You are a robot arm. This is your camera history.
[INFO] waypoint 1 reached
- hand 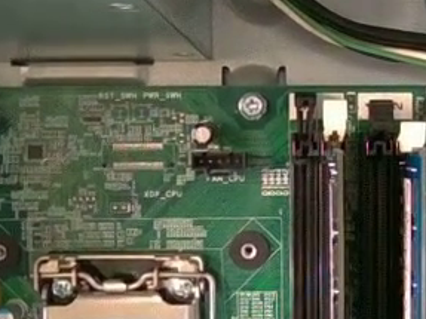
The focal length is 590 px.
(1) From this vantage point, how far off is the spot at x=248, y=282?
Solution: 17.8cm
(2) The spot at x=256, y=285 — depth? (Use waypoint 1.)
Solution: 17.8cm
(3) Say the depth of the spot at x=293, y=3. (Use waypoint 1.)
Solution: 16.4cm
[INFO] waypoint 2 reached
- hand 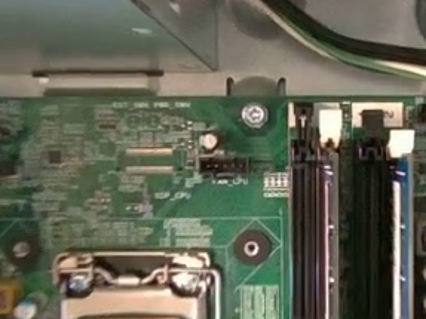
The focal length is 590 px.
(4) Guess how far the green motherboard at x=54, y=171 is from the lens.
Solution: 20.1cm
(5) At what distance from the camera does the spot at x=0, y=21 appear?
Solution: 12.1cm
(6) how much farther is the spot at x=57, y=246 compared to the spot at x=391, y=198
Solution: 3.6cm
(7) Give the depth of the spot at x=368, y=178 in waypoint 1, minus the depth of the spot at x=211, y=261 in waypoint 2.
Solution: -3.0cm
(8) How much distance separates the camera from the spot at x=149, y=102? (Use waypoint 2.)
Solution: 19.7cm
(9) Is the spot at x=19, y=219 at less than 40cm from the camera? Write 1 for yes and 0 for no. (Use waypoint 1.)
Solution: 1
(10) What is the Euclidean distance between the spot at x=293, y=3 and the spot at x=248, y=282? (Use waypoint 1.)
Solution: 8.3cm
